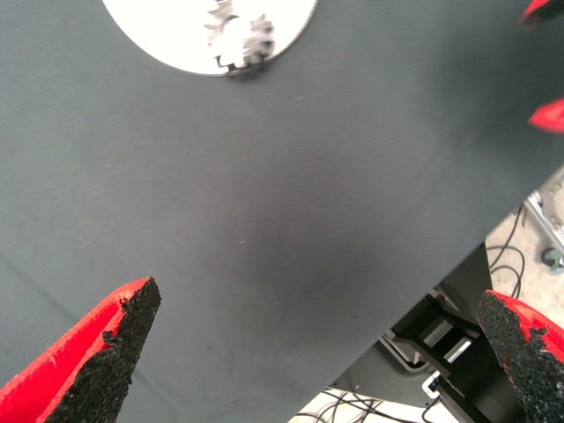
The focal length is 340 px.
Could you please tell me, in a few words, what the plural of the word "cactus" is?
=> Cacti or cactuses.
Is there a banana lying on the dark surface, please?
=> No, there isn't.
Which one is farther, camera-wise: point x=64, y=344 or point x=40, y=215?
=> Point x=40, y=215, I'd say.
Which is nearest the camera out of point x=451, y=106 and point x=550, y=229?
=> That would be point x=451, y=106.
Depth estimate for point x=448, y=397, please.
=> Maybe 47.7 centimetres.
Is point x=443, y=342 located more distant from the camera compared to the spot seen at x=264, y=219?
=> Yes.
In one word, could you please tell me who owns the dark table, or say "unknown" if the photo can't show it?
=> Unknown.
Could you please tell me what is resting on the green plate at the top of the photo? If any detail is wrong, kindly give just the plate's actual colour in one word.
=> White.
